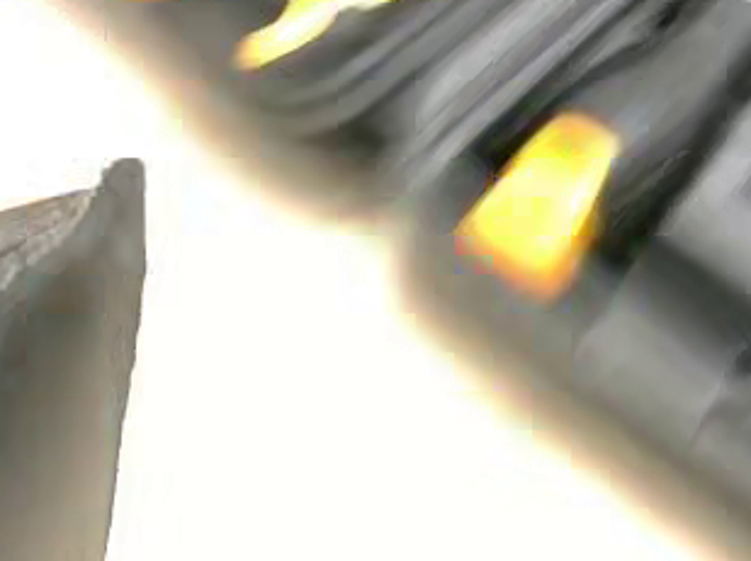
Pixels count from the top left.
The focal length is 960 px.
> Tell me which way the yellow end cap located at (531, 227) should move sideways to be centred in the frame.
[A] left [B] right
A
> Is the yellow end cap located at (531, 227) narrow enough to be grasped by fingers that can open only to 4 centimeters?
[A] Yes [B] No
A
